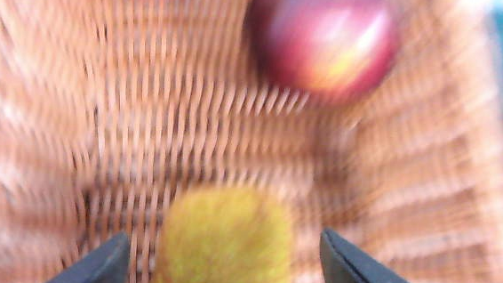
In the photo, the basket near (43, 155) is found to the left of the gripper.
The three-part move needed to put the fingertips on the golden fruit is 0.3 cm to the left, 1.9 cm down and 1.0 cm forward.
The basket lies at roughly 16.2 cm from the camera.
